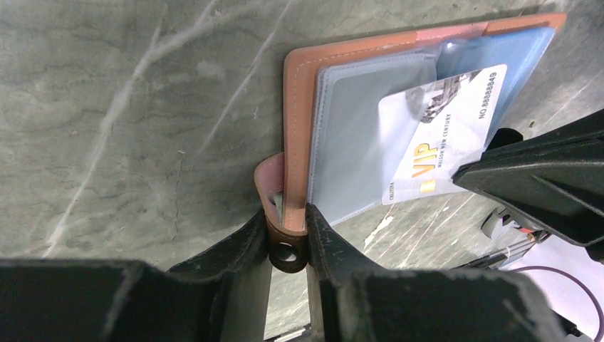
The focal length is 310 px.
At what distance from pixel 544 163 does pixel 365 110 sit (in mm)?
100

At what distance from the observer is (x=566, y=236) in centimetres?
17.0

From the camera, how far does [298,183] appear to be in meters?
0.136

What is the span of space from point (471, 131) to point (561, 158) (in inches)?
1.73

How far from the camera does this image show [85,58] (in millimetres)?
77

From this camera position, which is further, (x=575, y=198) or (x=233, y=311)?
(x=575, y=198)

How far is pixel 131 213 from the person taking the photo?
113mm

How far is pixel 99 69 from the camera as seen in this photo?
8.0 centimetres

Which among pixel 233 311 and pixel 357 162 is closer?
pixel 233 311

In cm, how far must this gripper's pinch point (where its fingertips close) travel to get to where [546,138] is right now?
13.7

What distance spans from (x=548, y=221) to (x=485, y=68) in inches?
3.98

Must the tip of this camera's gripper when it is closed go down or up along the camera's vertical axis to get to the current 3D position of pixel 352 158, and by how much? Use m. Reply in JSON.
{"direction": "up", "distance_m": 0.024}

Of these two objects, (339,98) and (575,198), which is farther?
(575,198)

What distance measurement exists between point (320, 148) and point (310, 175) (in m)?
0.015

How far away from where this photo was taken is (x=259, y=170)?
12.5 cm

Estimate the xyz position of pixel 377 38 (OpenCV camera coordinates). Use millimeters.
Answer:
(29, -51, 115)

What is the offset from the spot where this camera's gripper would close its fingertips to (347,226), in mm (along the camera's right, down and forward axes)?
(36, 17, 51)

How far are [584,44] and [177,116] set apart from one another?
10.37 inches

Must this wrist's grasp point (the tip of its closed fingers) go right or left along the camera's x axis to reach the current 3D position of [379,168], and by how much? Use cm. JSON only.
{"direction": "right", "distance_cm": 4.6}

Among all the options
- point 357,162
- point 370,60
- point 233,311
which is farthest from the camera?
point 357,162

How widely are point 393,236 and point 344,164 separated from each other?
0.134 meters

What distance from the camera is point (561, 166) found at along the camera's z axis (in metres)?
0.148

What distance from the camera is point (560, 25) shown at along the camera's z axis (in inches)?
6.80

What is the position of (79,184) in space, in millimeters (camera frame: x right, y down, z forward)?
(-70, 4, 96)

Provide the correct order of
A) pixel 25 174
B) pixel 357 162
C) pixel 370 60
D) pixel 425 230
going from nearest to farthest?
pixel 25 174, pixel 370 60, pixel 357 162, pixel 425 230

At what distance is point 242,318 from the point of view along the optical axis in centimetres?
7.7

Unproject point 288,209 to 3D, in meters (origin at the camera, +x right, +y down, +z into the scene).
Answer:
(-0.006, 0.017, 0.143)
